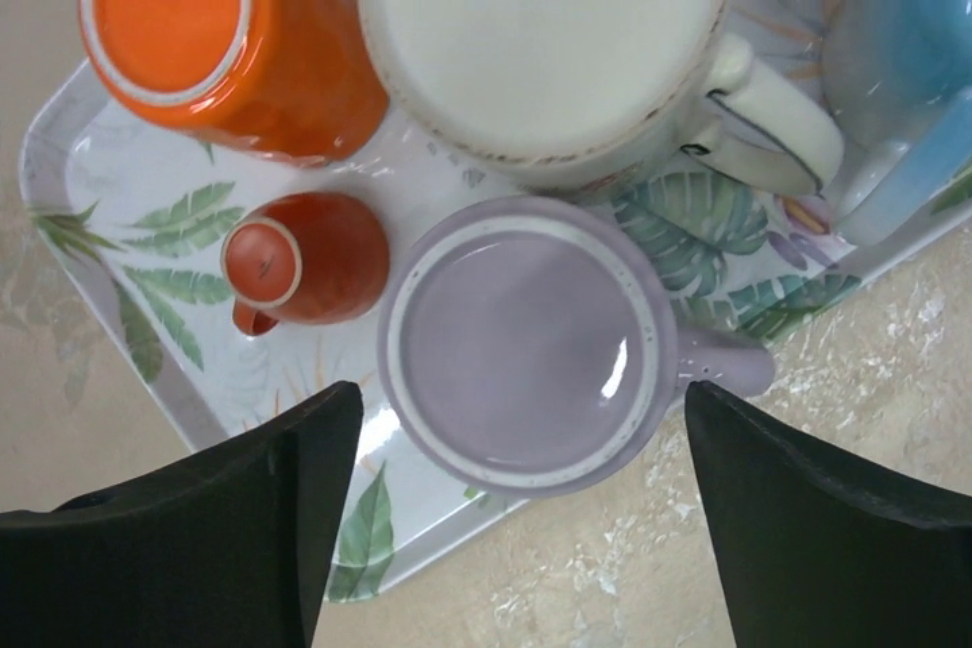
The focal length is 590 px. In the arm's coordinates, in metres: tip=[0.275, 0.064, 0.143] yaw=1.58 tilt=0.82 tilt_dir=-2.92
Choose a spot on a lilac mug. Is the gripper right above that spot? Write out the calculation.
Lilac mug: pixel (540, 358)
Going straight down, the gripper lands at: (553, 368)
Offset right in the picture ≈ -0.004 m
Offset up in the picture ≈ 0.004 m
Picture right, in the arm's axes = (cos(yaw), sin(yaw)) = (cos(1.58), sin(1.58)) = (-0.009, 1.000)
Picture up, in the arm's axes = (-sin(yaw), cos(yaw)) = (-1.000, -0.009)
Move = offset right * picture right + offset up * picture up = -0.004 * (-0.009, 1.000) + 0.004 * (-1.000, -0.009) = (-0.004, -0.004) m
Target = tip + move = (0.275, 0.064) + (-0.004, -0.004) = (0.271, 0.060) m
Length of the move = sqrt((-0.004)^2 + (-0.004)^2) = 0.006 m
Lined up (within 0.02 m)? 0.006 < 0.02, so yes
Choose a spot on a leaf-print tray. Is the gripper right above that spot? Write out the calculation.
Leaf-print tray: pixel (138, 195)
Going straight down, the gripper lands at: (553, 368)
Offset right in the picture ≈ -0.240 m
Offset up in the picture ≈ 0.075 m
Picture right, in the arm's axes = (cos(yaw), sin(yaw)) = (cos(1.58), sin(1.58)) = (-0.009, 1.000)
Picture up, in the arm's axes = (-sin(yaw), cos(yaw)) = (-1.000, -0.009)
Move = offset right * picture right + offset up * picture up = -0.240 * (-0.009, 1.000) + 0.075 * (-1.000, -0.009) = (-0.073, -0.241) m
Target = tip + move = (0.275, 0.064) + (-0.073, -0.241) = (0.202, -0.177) m
Length of the move = sqrt((-0.073)^2 + (-0.241)^2) = 0.252 m
Lined up (within 0.02 m)? 0.252 >= 0.02, so no
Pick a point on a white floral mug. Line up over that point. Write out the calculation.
White floral mug: pixel (559, 87)
Going straight down, the gripper lands at: (553, 368)
Offset right in the picture ≈ 0.008 m
Offset up in the picture ≈ 0.080 m
Picture right, in the arm's axes = (cos(yaw), sin(yaw)) = (cos(1.58), sin(1.58)) = (-0.009, 1.000)
Picture up, in the arm's axes = (-sin(yaw), cos(yaw)) = (-1.000, -0.009)
Move = offset right * picture right + offset up * picture up = 0.008 * (-0.009, 1.000) + 0.080 * (-1.000, -0.009) = (-0.080, 0.007) m
Target = tip + move = (0.275, 0.064) + (-0.080, 0.007) = (0.195, 0.071) m
Length of the move = sqrt((-0.080)^2 + 0.007^2) = 0.080 m
Lined up already (within 0.02 m)? 0.080 >= 0.02, so no
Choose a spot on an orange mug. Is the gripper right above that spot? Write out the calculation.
Orange mug: pixel (305, 255)
Going straight down, the gripper lands at: (553, 368)
Offset right in the picture ≈ -0.108 m
Offset up in the picture ≈ 0.039 m
Picture right, in the arm's axes = (cos(yaw), sin(yaw)) = (cos(1.58), sin(1.58)) = (-0.009, 1.000)
Picture up, in the arm's axes = (-sin(yaw), cos(yaw)) = (-1.000, -0.009)
Move = offset right * picture right + offset up * picture up = -0.108 * (-0.009, 1.000) + 0.039 * (-1.000, -0.009) = (-0.038, -0.108) m
Target = tip + move = (0.275, 0.064) + (-0.038, -0.108) = (0.237, -0.044) m
Length of the move = sqrt((-0.038)^2 + (-0.108)^2) = 0.114 m
Lined up (within 0.02 m)? 0.114 >= 0.02, so no
